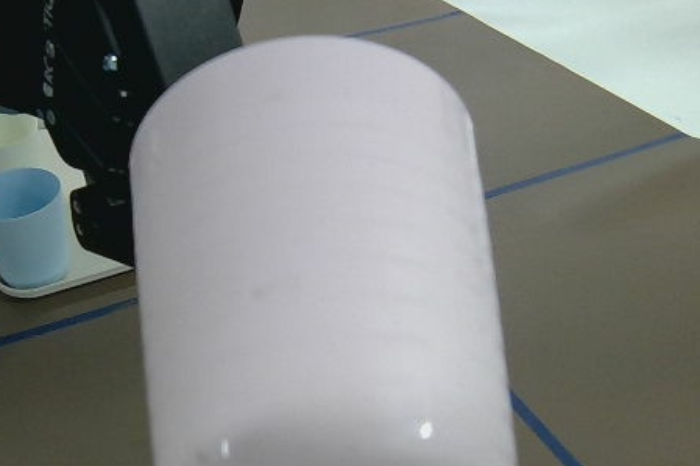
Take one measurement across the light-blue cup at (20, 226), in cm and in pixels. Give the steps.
Physical size ≈ 10.3 cm
Opposite edges: (6, 170), (36, 286)
Size in the image = √((36 - 6)² + (286 - 170)²) = 120 px
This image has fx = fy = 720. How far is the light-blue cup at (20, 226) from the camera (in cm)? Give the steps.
Depth = focal length · physical size / size in the image = 720 · 10.3 / 120 = 61.8 cm
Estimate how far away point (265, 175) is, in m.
0.143
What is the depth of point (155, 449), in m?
0.146
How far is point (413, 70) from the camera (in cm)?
15.9
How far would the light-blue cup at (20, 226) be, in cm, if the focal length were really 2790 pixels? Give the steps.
Depth = focal length · physical size / size in the image = 2790 · 10.3 / 120 = 239.5 cm
